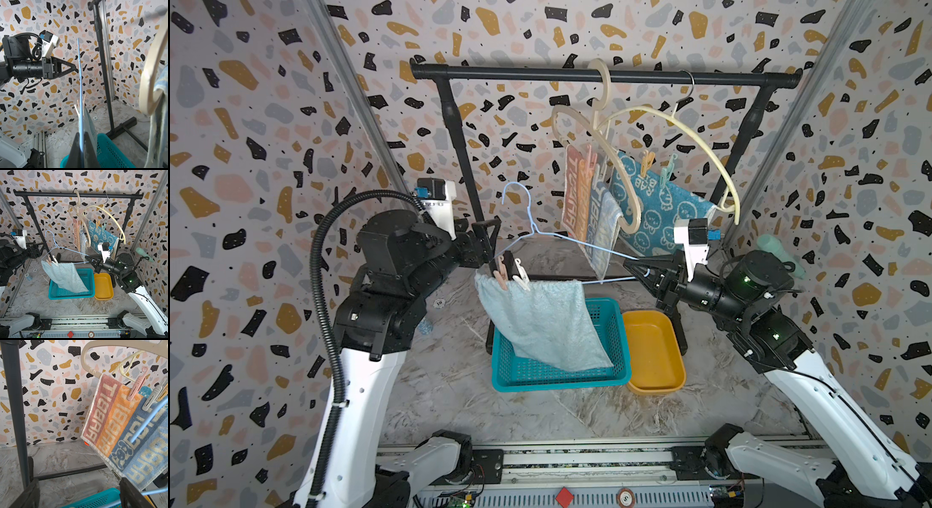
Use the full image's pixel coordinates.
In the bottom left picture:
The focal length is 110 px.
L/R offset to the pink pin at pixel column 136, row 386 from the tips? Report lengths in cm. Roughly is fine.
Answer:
right 13 cm
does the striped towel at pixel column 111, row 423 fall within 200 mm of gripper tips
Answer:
no
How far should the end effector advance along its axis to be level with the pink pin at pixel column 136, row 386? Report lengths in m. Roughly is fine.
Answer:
0.20 m
